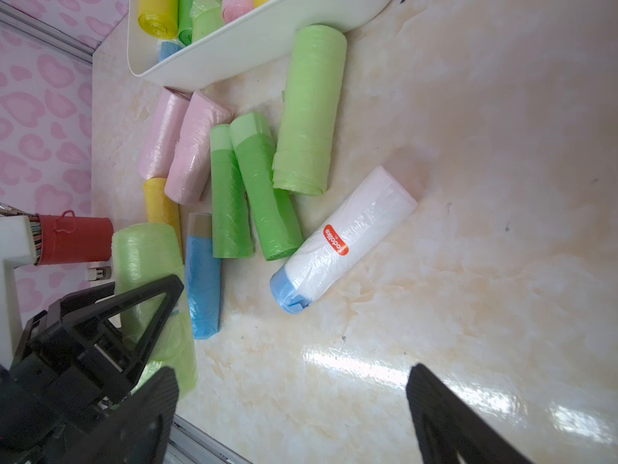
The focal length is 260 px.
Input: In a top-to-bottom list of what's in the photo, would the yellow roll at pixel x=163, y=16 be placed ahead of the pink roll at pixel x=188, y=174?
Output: yes
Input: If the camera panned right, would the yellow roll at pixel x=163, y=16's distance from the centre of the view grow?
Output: yes
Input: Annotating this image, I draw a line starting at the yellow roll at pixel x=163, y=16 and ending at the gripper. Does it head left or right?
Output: right
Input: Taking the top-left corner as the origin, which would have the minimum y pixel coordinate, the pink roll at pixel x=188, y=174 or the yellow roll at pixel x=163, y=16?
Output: the yellow roll
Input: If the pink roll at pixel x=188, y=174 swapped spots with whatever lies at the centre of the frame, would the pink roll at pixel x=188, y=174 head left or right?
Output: right
